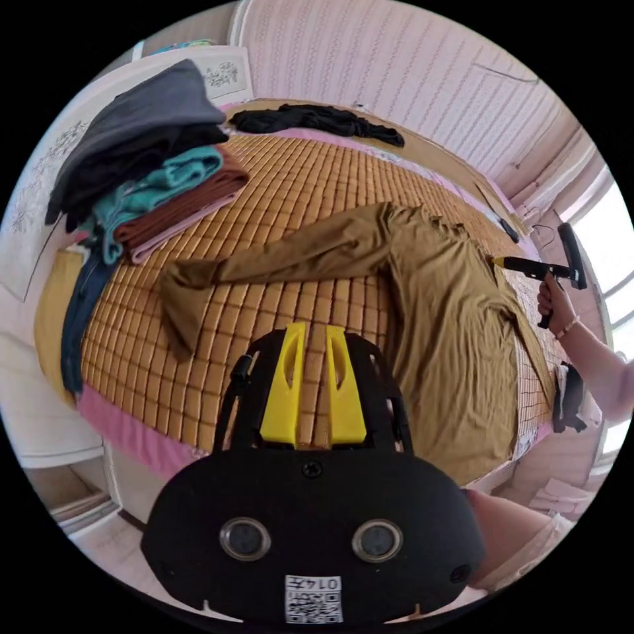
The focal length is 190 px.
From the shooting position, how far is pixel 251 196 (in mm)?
326

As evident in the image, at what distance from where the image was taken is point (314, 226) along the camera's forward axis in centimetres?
31.4

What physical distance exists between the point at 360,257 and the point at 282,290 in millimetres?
149

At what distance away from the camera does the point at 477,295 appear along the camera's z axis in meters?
0.357

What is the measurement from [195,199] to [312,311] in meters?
0.297

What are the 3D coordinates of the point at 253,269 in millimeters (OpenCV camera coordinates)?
(-101, -83, 269)

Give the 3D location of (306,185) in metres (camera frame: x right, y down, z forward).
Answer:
(-0.029, -0.321, 0.361)

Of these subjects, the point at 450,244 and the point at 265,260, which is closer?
the point at 265,260

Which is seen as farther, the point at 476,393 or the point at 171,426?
the point at 476,393

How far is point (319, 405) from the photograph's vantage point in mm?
225

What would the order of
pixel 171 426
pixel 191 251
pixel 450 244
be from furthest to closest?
pixel 450 244 > pixel 191 251 > pixel 171 426

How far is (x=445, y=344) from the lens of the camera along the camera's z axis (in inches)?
11.41

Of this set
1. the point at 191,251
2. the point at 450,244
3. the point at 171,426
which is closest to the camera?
the point at 171,426

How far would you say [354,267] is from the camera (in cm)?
29.8

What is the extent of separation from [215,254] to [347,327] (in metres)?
0.248

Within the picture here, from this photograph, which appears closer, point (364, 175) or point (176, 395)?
point (176, 395)

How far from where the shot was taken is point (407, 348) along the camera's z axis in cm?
27.0

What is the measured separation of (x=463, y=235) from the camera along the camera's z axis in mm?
424

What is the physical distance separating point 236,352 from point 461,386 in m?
0.384

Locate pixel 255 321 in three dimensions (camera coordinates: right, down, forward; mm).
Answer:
(-87, -1, 245)

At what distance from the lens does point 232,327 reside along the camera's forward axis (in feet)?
0.779

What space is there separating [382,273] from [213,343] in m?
0.289

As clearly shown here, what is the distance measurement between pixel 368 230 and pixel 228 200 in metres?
0.294
